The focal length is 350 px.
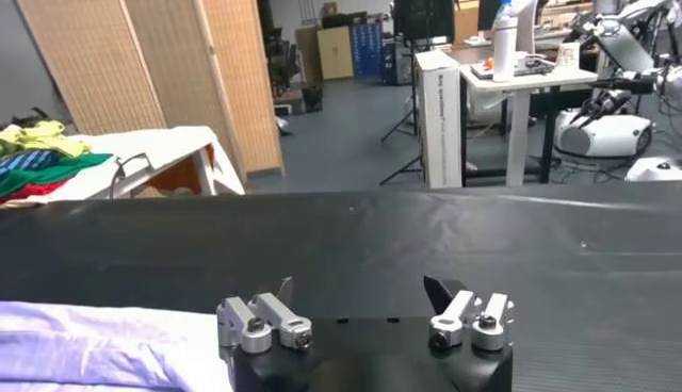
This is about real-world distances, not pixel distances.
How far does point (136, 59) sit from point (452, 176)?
2057 mm

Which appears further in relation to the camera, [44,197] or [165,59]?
[165,59]

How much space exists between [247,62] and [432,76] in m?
1.75

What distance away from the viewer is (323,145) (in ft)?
11.70

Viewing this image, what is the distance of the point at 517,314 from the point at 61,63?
103.23 inches

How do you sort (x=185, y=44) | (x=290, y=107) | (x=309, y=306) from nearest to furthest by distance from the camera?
(x=309, y=306) < (x=185, y=44) < (x=290, y=107)

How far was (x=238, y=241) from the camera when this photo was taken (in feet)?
1.58

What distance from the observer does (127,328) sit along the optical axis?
1.123 ft

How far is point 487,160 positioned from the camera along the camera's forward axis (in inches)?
104.80

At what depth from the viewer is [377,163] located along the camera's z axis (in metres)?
2.92

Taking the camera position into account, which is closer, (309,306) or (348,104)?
(309,306)

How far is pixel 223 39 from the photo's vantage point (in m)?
2.35

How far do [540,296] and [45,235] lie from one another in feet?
2.42

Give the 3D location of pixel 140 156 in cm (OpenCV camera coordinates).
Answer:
(-55.8, -12.7, 96.1)

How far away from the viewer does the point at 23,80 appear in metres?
3.33

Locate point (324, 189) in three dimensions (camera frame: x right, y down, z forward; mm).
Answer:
(-133, -96, 2606)

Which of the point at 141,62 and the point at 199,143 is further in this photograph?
the point at 141,62

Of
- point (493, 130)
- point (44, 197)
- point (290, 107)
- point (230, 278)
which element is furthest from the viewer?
point (290, 107)

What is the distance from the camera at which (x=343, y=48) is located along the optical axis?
295.08 inches

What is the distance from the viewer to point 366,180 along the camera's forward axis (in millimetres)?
2635

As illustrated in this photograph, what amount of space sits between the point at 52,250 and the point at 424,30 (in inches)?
76.18

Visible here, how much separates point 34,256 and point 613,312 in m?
0.73

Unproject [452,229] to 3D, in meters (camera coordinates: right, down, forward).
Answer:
(0.136, 0.034, 0.433)
